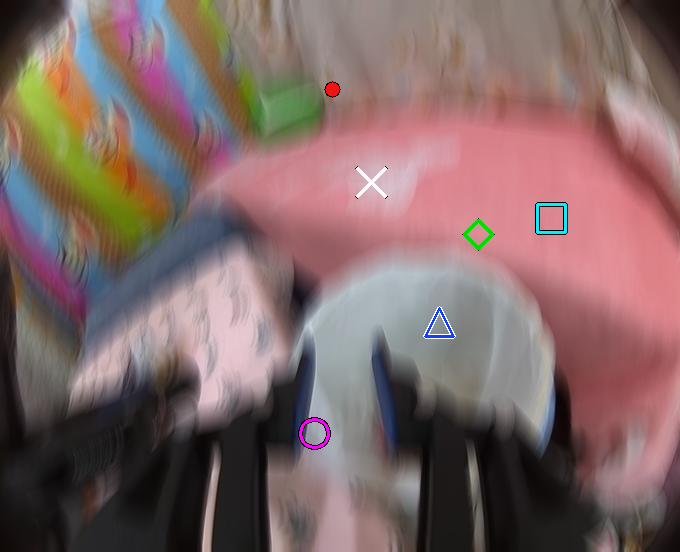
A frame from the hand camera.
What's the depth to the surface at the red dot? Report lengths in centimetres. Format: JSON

{"answer_cm": 90.4}

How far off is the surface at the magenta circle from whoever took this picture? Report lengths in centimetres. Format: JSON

{"answer_cm": 19.2}

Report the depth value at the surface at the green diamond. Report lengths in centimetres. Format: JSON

{"answer_cm": 27.5}

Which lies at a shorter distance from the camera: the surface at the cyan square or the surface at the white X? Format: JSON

{"answer": "surface at the cyan square"}

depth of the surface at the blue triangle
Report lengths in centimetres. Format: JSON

{"answer_cm": 34.7}

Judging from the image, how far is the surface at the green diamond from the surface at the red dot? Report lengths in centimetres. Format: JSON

{"answer_cm": 102.7}

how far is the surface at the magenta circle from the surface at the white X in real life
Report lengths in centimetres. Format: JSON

{"answer_cm": 39.3}

